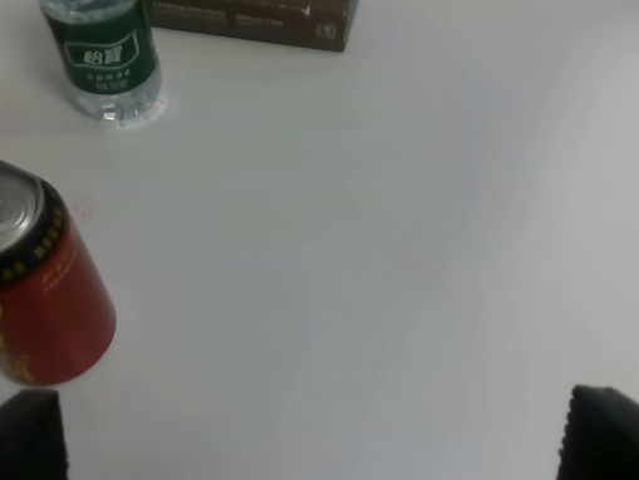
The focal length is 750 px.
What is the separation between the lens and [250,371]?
39.4 centimetres

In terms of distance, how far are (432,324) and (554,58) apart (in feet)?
0.790

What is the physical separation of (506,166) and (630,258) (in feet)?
0.304

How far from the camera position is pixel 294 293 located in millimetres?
424

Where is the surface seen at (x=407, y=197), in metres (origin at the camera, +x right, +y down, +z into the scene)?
(0.054, -0.026, 0.467)

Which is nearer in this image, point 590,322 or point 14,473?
point 14,473

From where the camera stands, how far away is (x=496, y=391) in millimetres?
389

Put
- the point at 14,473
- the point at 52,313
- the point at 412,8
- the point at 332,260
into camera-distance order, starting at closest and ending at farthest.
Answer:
the point at 14,473 → the point at 52,313 → the point at 332,260 → the point at 412,8

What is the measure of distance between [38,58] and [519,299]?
14.59 inches

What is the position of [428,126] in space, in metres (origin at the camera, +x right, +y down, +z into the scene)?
(0.072, -0.075, 0.504)

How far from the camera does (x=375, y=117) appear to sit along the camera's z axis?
50.9 cm

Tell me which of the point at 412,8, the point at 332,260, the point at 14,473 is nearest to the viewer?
the point at 14,473

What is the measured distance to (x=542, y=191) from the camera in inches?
18.51

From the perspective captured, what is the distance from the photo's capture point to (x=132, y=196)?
1.530 feet

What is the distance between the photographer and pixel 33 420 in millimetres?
103

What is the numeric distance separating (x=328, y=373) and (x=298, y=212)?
11.0cm

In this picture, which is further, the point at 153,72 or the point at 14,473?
the point at 153,72

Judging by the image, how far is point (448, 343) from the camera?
40.6 cm

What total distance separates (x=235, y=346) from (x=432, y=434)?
4.41 inches

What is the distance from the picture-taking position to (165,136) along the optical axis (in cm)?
49.7

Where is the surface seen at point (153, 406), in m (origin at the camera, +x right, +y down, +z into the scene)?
(-0.084, 0.085, 0.382)

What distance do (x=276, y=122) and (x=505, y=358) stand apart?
0.216 meters
